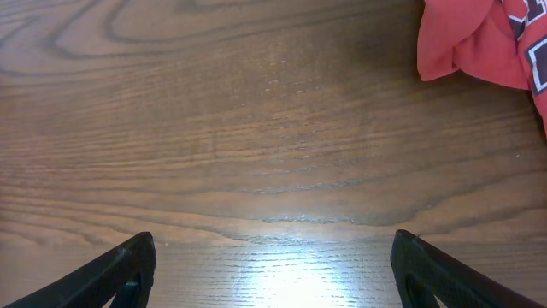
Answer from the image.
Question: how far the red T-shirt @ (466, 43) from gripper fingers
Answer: ~19.8cm

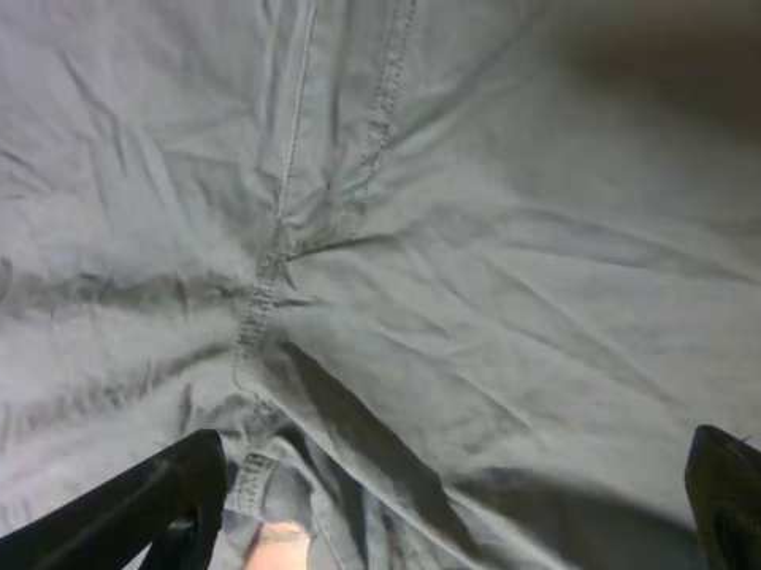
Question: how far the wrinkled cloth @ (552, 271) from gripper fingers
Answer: ~14.3cm

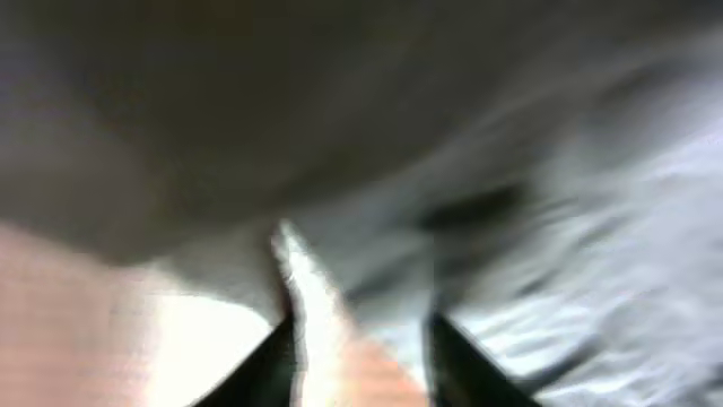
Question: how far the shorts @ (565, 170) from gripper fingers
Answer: ~6.5cm

